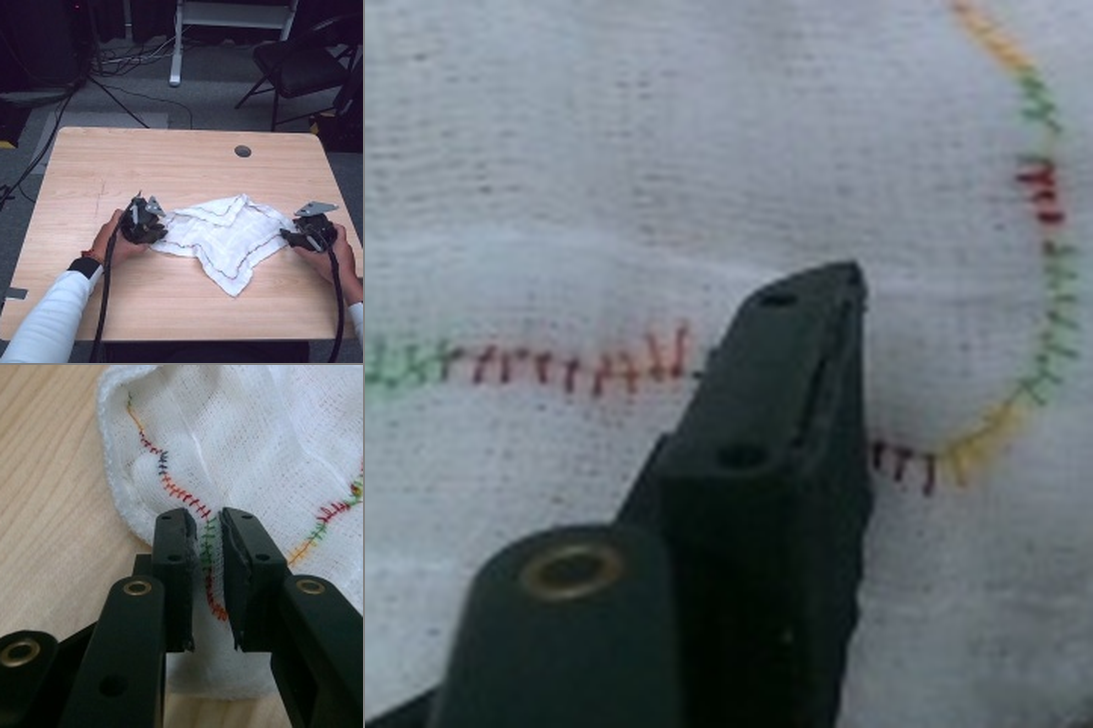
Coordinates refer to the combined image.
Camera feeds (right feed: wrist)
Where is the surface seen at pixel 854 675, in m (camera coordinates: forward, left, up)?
(0.101, -0.011, -0.026)

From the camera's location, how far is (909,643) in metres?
0.093

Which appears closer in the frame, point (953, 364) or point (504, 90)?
point (953, 364)

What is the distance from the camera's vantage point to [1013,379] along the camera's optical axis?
96mm

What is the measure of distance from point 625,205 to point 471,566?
0.031 meters

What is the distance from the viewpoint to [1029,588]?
0.300 feet

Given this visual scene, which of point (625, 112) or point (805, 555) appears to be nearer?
point (805, 555)

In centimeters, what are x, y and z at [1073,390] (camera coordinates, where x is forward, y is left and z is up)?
(9.5, -2.8, -0.2)

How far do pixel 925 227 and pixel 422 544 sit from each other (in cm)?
4.6

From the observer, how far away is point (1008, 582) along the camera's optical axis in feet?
0.301

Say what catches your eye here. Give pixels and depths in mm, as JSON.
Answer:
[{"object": "cloth", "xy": [384, 112], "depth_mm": 123}]

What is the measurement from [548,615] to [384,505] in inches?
1.40

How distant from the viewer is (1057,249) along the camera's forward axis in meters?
0.098

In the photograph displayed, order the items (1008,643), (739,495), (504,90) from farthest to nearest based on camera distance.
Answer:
(504,90), (1008,643), (739,495)

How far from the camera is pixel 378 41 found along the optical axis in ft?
0.412

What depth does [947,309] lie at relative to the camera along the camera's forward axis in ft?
0.323

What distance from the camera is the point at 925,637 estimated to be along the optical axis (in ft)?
0.299
